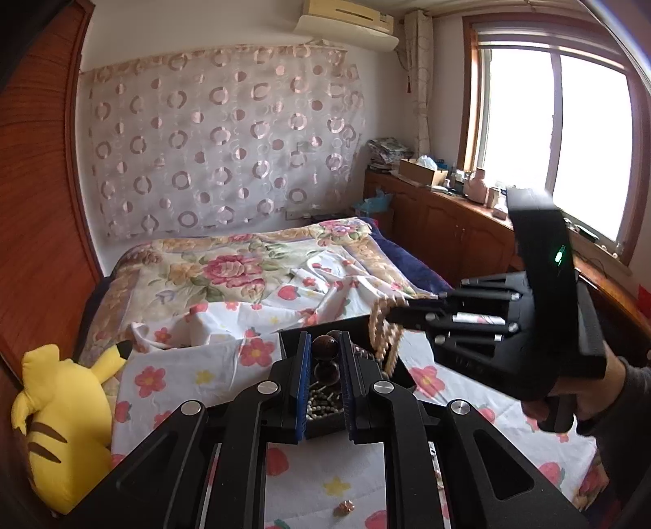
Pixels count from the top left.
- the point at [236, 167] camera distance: 68 inches.
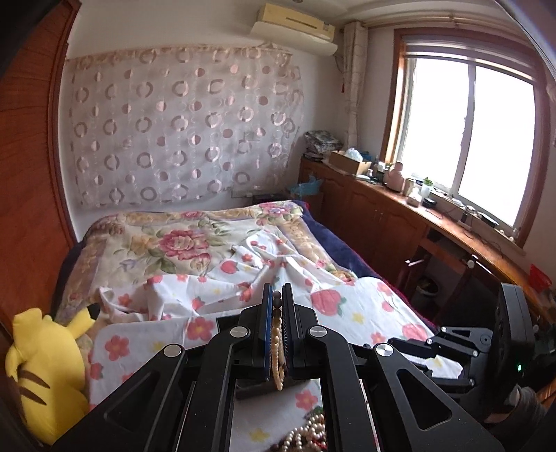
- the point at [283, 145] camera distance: 81 inches.
